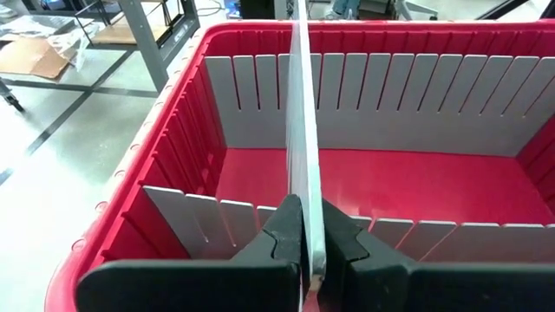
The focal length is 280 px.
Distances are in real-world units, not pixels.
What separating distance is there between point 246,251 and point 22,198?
6.439 ft

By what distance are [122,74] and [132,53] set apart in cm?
31.8

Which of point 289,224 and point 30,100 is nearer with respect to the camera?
point 289,224

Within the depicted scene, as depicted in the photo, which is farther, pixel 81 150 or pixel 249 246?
pixel 81 150

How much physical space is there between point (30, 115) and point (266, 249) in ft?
8.373

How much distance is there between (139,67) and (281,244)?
259.6 cm

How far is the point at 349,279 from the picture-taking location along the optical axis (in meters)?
0.058

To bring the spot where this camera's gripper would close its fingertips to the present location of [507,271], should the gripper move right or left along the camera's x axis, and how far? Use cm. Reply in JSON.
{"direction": "right", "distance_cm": 1.8}

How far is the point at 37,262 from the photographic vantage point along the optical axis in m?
1.234

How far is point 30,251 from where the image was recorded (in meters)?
1.270

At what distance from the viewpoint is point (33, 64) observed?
1.591m

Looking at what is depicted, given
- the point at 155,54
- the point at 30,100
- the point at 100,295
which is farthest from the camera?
the point at 30,100

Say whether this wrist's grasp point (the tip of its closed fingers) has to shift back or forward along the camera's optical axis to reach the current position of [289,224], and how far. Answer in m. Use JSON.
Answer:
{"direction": "back", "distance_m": 0.033}

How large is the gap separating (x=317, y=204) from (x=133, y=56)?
2.761m

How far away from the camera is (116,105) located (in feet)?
6.420

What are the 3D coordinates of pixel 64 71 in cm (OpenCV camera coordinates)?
(-125.1, -50.7, 161.9)

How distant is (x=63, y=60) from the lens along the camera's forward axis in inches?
63.72

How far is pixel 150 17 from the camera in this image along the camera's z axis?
1.581 metres

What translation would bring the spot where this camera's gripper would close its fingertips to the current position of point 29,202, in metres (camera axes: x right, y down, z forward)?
(-1.313, 0.211, 1.342)

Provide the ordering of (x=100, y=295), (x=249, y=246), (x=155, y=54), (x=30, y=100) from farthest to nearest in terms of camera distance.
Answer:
(x=30, y=100)
(x=155, y=54)
(x=249, y=246)
(x=100, y=295)

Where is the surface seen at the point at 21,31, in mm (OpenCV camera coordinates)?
(-1643, -808, 1775)

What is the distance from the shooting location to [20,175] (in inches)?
62.06

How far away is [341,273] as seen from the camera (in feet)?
0.208

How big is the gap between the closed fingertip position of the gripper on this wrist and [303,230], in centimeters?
2.9

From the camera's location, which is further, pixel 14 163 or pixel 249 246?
pixel 14 163

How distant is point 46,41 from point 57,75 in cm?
28.0

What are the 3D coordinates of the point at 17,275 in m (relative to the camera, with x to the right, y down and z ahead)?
(-1.127, 0.504, 1.201)
